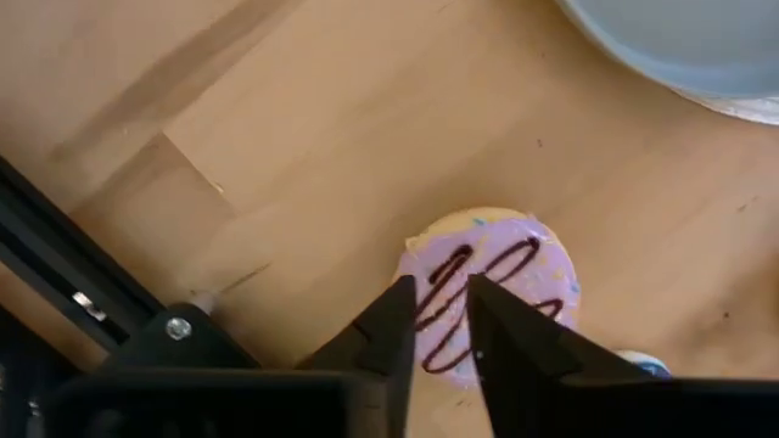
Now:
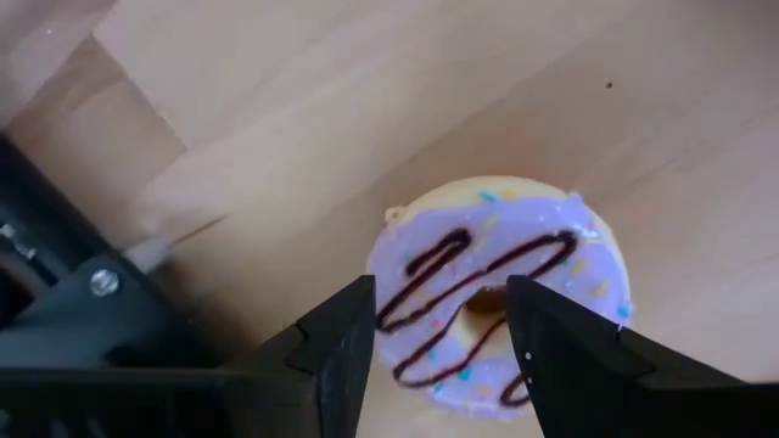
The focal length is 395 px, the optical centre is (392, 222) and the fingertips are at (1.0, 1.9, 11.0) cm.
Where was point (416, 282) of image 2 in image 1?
[438, 286]
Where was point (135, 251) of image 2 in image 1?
[195, 301]
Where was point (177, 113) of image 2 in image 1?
[231, 187]
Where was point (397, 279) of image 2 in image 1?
[424, 286]
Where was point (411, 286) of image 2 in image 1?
[435, 290]
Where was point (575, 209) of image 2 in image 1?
[533, 224]
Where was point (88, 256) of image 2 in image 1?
[154, 313]
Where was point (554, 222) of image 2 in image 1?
[523, 232]
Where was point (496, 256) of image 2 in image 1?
[490, 260]
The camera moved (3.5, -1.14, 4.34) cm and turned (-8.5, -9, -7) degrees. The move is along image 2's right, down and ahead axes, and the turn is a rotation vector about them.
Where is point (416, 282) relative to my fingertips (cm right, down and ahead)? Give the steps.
Same point in image 1: (438, 286)
Lens distortion: small
Without the rotation = (438, 286) rotated by (8.5, 9, 7) degrees = (497, 237)
Parallax in x = 497 - 416 = 81 px
Pixels from centre = 497 - 392 = 105 px
Depth = (focal length * move right - pixels from centre * move ahead) / parallax = (395 * 3.5 - 105 * 4.34) / 81 = (1382.5 - 455.7) / 81 = 926.8 / 81 = 11.4 cm
Right of the camera = (x - centre x) * depth / focal length = (416 - 392) * 11.4 / 395 = 0.7 cm
Down from the camera = (y - centre y) * depth / focal length = (282 - 222) * 11.4 / 395 = 1.7 cm
From the fingertips = (right, down, depth) - fingertips = (0.7, 1.7, 11.4) - (1.0, 1.9, 11.0) = (-0.3, -0.2, 0.4) cm
Would closing now pinch that exact spot? yes
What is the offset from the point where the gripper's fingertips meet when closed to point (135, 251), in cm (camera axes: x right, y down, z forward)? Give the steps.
Same point in image 1: (195, 301)
Lens distortion: small
Without the rotation = (195, 301) rotated by (8.5, 9, 7) degrees = (265, 219)
Parallax in x = 265 - 135 = 130 px
Pixels from centre = 265 - 392 = -127 px
Depth = (focal length * move right - pixels from centre * move ahead) / parallax = (395 * 3.5 - (-127) * 4.34) / 130 = (1382.5 - (-551.18)) / 130 = 1933.68 / 130 = 14.9 cm
Right of the camera = (x - centre x) * depth / focal length = (135 - 392) * 14.9 / 395 = -9.7 cm
Down from the camera = (y - centre y) * depth / focal length = (251 - 222) * 14.9 / 395 = 1.1 cm
From the fingertips = (right, down, depth) - fingertips = (-9.7, 1.1, 14.9) - (1.0, 1.9, 11.0) = (-10.7, -0.8, 3.9) cm
Would closing now pinch that exact spot? no
